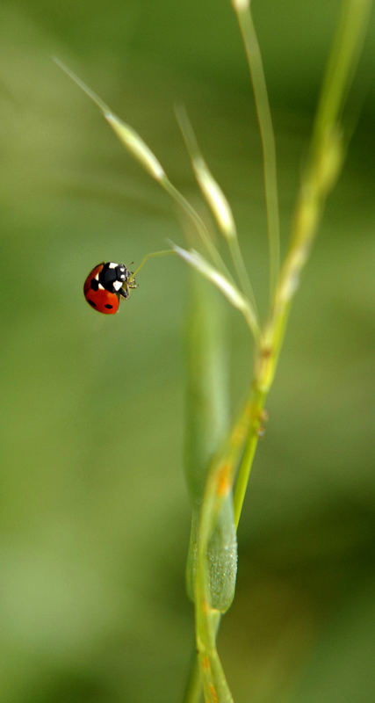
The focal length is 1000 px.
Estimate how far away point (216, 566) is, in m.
0.13
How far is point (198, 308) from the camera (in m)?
0.11
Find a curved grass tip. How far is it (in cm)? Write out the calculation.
Position in the image: (206, 177)
Edge pixels: (176, 105), (233, 237)
Span in the image = sqrt((233 - 176)**2 + (237 - 105)**2) = 144 px
Real span ~ 1.8 cm
Depth = focal length * real span / span in the image = 1000 * 1.8 / 144 = 12.5 cm
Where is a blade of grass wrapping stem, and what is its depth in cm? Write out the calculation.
Position in the image: (208, 435)
Edge pixels: (198, 274), (216, 609)
Span in the image = sqrt((216 - 198)**2 + (609 - 274)**2) = 335 px
Real span ~ 4.0 cm
Depth = focal length * real span / span in the image = 1000 * 4.0 / 335 = 11.9 cm
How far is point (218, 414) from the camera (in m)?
0.12
